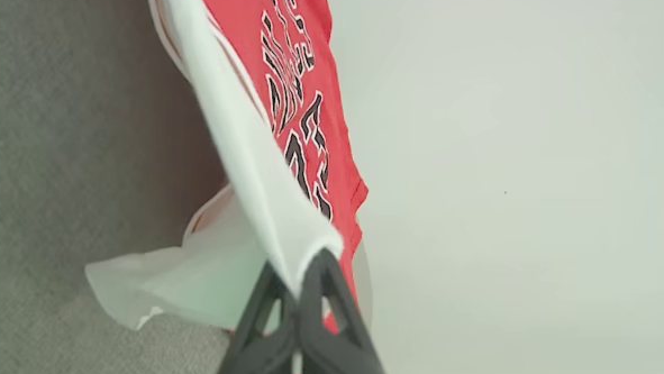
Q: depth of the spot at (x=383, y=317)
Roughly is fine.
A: 43 inches.
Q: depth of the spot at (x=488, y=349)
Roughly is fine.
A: 45 inches.
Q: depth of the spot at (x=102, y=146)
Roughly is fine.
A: 8 inches.
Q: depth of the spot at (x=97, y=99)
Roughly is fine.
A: 8 inches.
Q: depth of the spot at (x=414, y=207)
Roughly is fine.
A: 35 inches.
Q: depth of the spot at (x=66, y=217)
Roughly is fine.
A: 8 inches.
